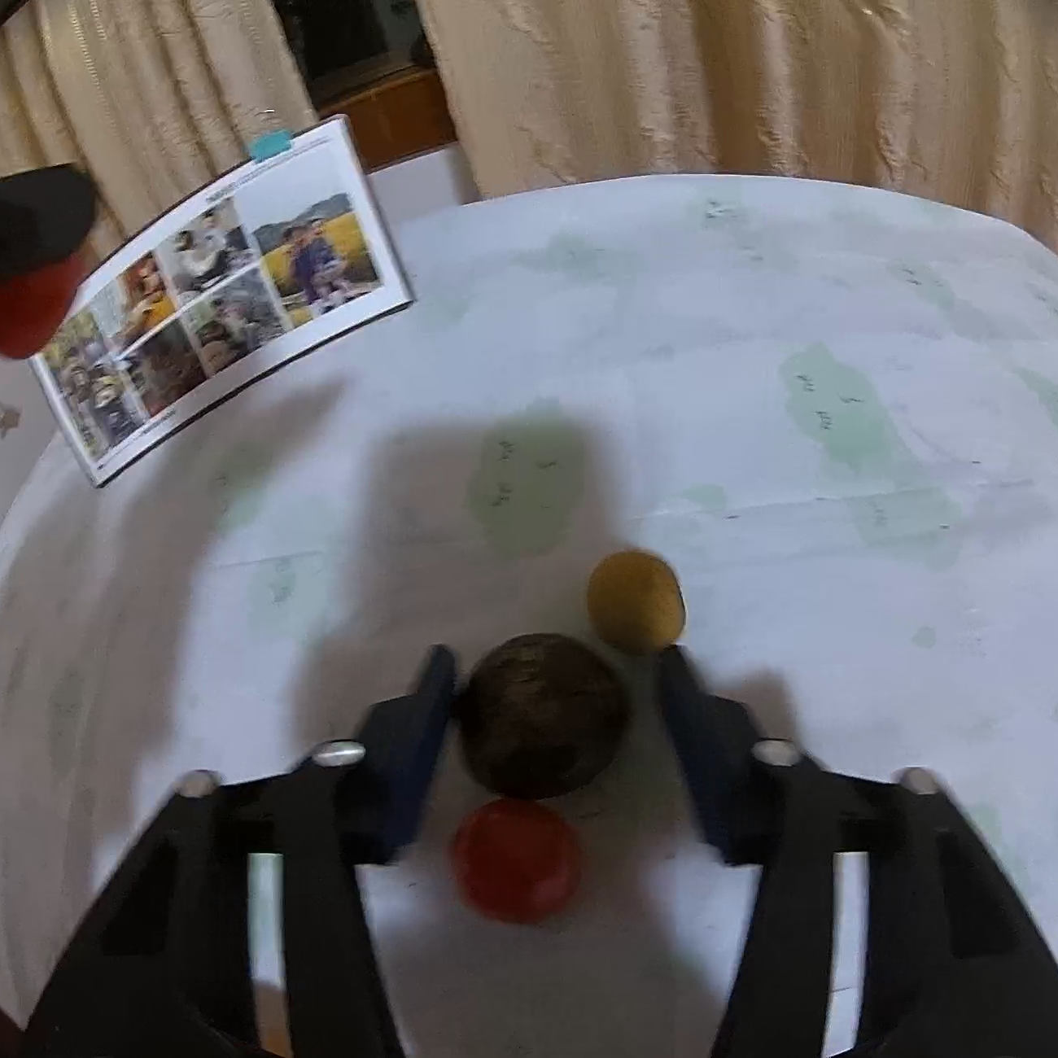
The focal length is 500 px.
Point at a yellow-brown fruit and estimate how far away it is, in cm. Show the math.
Location: (635, 601)
Endpoints: (618, 551), (650, 654)
Size in the image = sqrt((650 - 618)**2 + (654 - 551)**2) = 108 px
Actual size ~ 2.7 cm
Distance from the camera = focal length * actual size / size in the image = 500 * 2.7 / 108 = 12.5 cm
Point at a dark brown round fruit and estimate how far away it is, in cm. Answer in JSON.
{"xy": [542, 717], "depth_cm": 10.2}
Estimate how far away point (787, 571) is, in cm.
13.3
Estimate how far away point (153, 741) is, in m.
0.136
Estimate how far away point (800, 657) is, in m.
0.118
